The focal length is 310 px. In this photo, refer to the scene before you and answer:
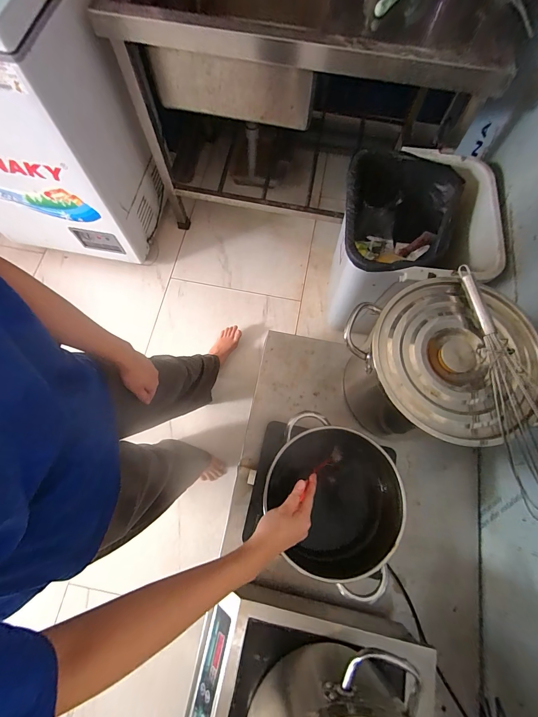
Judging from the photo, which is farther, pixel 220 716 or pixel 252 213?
pixel 252 213

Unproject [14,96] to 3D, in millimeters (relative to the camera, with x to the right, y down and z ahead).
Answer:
(-595, -615, 721)

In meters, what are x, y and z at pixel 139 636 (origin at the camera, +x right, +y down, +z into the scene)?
(-0.134, 0.288, 0.319)

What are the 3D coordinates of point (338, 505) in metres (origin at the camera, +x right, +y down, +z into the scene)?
(0.152, 0.323, 0.678)

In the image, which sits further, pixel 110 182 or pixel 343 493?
pixel 110 182

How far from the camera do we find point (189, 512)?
3.526 ft

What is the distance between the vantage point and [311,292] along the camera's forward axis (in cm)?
132.2

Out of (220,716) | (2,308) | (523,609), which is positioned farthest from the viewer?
(523,609)

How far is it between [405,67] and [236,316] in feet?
2.929

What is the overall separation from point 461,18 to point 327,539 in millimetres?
1507

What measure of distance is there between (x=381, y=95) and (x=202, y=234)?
984 millimetres

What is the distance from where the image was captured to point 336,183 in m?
1.613

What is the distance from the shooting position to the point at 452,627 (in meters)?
0.663

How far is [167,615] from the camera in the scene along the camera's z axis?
1.112 ft

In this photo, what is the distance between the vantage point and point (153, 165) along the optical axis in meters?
1.159

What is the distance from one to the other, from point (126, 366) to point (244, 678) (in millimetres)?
604

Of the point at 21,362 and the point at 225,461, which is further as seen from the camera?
the point at 225,461

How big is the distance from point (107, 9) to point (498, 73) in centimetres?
93.6

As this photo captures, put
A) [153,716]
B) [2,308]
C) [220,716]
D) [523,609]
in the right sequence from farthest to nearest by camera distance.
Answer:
[153,716]
[523,609]
[220,716]
[2,308]

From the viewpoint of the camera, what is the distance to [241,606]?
1.943 feet

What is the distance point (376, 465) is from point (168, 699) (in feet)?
2.991

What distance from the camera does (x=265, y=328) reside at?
4.257 feet

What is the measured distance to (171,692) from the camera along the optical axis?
2.854 feet
